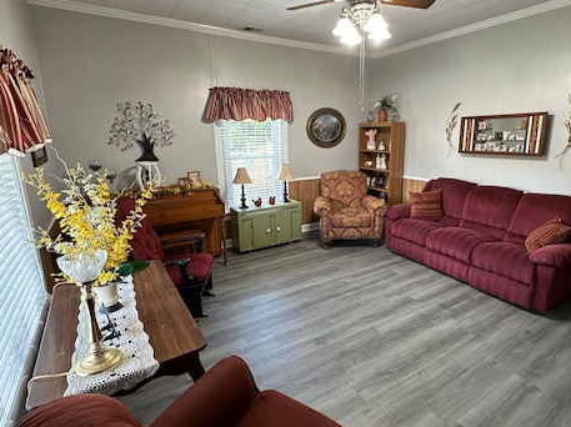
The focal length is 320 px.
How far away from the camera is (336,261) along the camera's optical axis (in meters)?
3.96

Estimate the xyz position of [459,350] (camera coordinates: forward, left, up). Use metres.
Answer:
(2.26, -1.27, -0.99)

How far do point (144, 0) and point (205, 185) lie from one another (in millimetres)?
1905

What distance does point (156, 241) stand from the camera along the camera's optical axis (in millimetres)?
2944

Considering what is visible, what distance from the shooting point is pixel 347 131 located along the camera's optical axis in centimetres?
508

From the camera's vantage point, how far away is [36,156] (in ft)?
8.77

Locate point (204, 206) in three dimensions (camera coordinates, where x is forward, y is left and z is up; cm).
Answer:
(381, 90, 8)

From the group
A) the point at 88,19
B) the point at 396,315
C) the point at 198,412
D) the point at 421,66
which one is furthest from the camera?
the point at 421,66

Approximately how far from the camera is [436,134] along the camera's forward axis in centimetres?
421

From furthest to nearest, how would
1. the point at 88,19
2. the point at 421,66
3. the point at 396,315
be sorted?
the point at 421,66, the point at 88,19, the point at 396,315

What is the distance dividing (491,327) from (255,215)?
9.34 feet

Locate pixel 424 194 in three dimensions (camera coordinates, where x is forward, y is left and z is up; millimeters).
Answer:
(4013, -1794, 252)

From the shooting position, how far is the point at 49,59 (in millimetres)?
3358

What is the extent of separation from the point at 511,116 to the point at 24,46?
4631mm

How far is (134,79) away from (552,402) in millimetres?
4534

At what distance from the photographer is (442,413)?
177cm

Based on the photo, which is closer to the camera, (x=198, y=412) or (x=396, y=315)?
(x=198, y=412)

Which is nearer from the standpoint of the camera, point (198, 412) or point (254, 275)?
point (198, 412)

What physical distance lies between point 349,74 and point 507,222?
3.12 metres

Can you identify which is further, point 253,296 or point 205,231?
point 205,231

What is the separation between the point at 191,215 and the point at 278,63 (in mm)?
2351

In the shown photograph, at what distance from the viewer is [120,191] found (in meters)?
3.76

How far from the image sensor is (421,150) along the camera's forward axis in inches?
175
